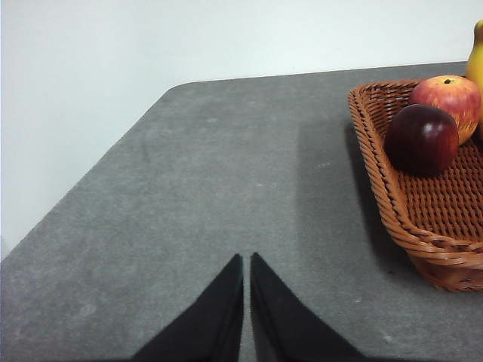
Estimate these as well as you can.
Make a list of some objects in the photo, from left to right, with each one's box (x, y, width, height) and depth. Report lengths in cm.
1. brown wicker basket: [349, 79, 134, 212], 28.2 cm
2. red yellow apple: [408, 75, 73, 70], 33.6 cm

